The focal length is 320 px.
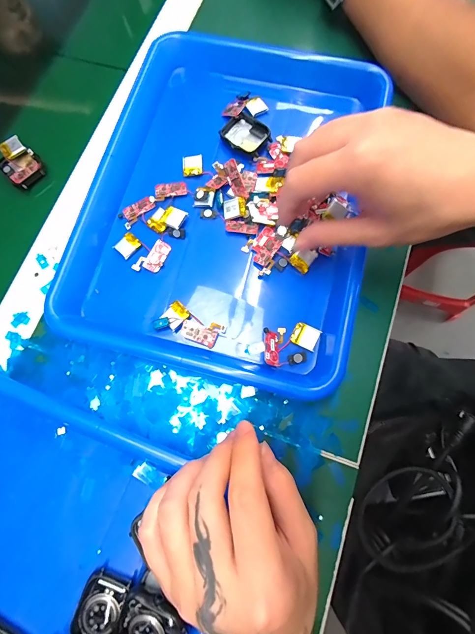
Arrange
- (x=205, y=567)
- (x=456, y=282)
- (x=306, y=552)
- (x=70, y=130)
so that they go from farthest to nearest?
(x=456, y=282), (x=70, y=130), (x=306, y=552), (x=205, y=567)

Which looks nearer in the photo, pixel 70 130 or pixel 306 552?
pixel 306 552

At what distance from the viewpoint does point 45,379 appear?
0.895 ft

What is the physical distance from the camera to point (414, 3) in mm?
293

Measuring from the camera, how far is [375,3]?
0.314 meters

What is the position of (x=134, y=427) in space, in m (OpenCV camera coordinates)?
(-0.083, 0.090, 0.257)

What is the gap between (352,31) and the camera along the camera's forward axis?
13.91 inches

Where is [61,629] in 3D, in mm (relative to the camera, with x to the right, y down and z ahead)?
(-125, 223, 227)

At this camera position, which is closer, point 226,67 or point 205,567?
point 205,567

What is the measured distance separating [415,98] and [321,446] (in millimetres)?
356

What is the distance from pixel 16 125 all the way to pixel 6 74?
48.0 centimetres

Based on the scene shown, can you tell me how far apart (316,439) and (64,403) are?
209 mm

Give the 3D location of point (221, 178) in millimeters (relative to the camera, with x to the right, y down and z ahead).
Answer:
(-15, -132, 303)

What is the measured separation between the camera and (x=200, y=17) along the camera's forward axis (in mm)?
392

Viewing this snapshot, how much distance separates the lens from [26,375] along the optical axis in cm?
27.7

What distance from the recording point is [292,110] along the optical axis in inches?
14.43

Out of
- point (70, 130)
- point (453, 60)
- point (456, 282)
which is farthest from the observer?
point (456, 282)

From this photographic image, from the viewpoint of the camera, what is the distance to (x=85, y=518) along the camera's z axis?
0.247 m

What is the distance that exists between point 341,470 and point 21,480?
0.254 m

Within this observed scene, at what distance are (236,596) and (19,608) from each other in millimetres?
202

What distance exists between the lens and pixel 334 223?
0.222 metres

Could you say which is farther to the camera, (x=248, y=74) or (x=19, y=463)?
(x=248, y=74)

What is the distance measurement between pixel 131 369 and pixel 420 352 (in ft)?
1.292
